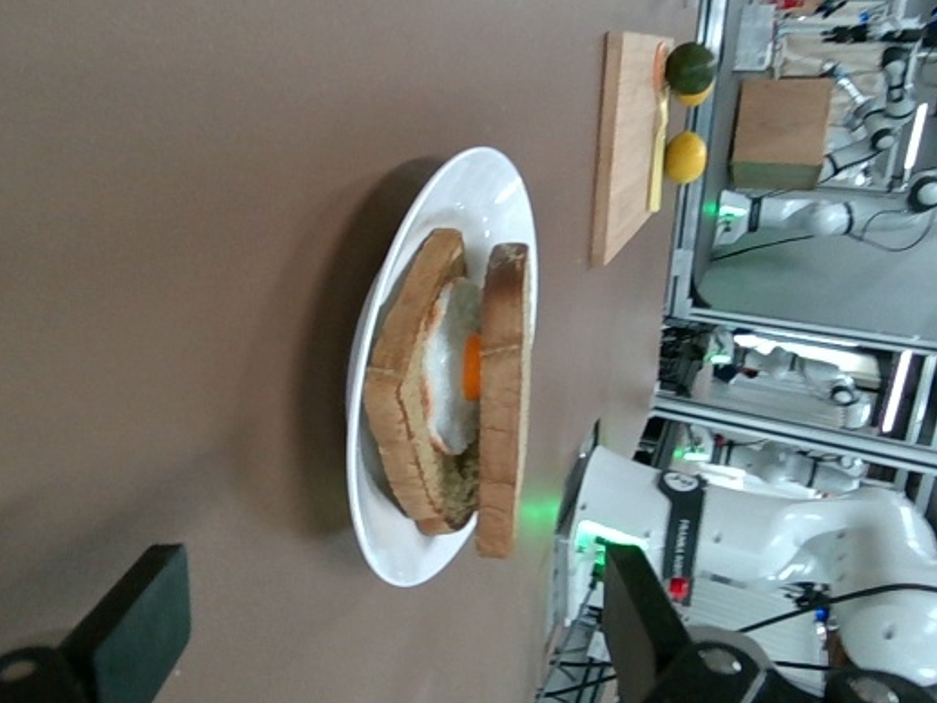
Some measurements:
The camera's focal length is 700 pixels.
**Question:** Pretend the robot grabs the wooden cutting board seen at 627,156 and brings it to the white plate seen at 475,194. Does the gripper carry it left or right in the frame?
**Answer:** Left

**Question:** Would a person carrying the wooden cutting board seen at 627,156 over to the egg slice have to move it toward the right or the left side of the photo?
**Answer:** Left

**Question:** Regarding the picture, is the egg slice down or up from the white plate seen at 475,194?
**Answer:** Down

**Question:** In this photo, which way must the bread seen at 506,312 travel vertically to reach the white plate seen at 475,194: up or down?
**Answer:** Up

